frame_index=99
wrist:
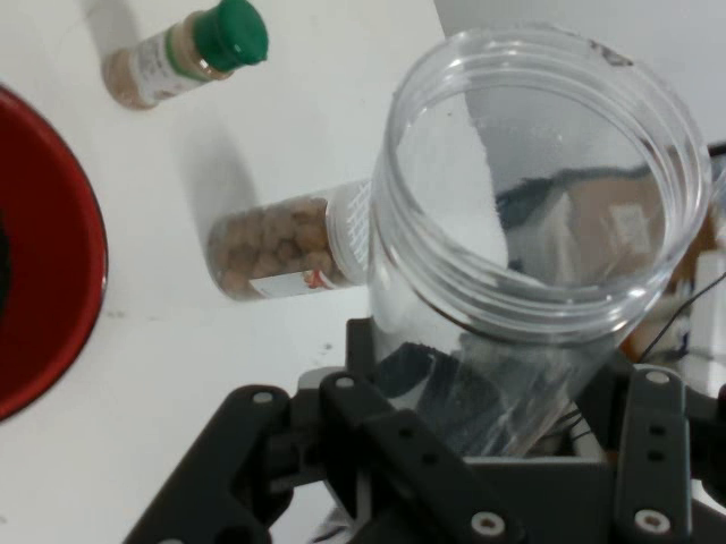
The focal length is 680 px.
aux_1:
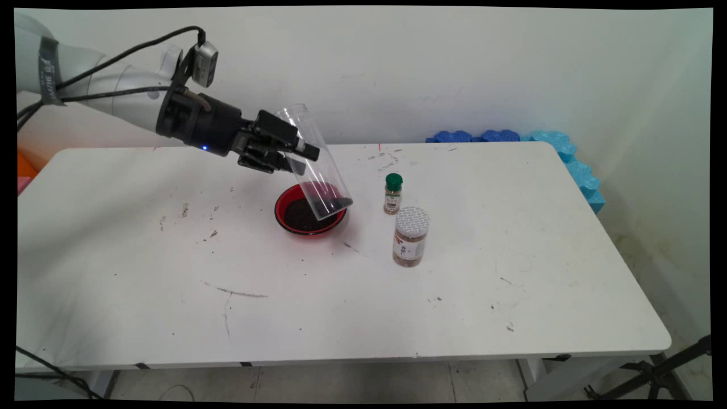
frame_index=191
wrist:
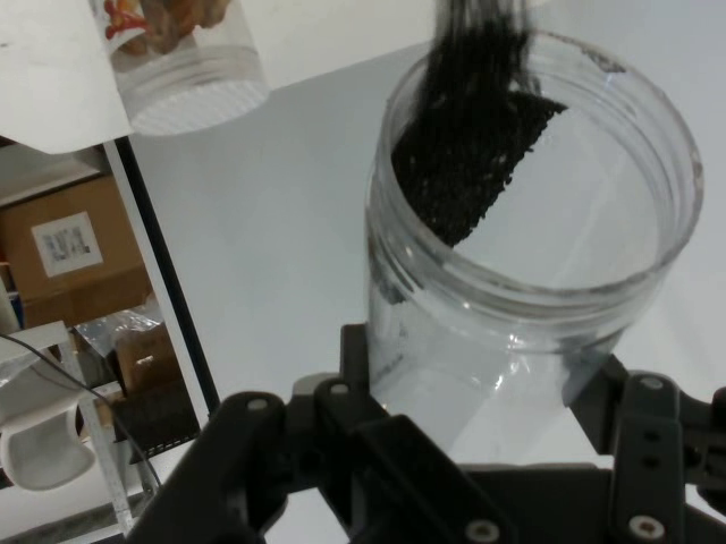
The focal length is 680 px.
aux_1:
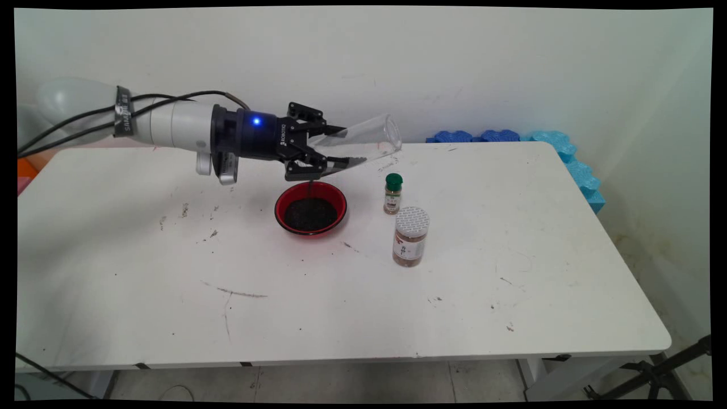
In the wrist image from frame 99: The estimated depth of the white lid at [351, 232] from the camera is 39.4 centimeters.
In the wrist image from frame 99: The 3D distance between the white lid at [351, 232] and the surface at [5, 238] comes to 17.6 centimeters.
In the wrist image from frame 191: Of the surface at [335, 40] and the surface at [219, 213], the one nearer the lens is the surface at [335, 40].
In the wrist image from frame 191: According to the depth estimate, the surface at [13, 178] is 113.5 centimeters from the camera.
